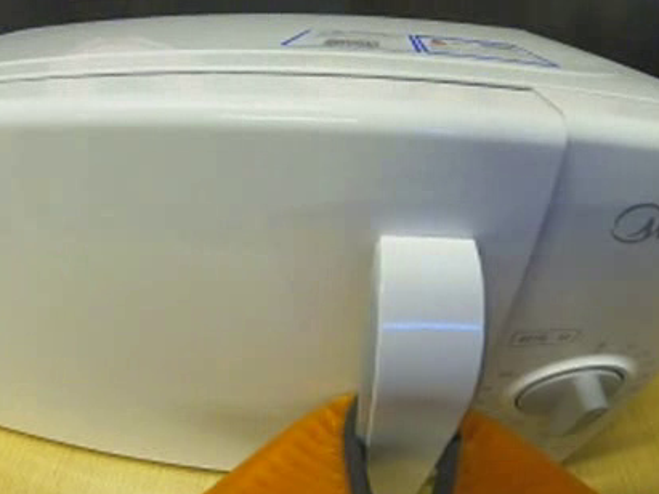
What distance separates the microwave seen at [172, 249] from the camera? 118 millimeters.
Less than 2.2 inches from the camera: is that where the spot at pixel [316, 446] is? No.
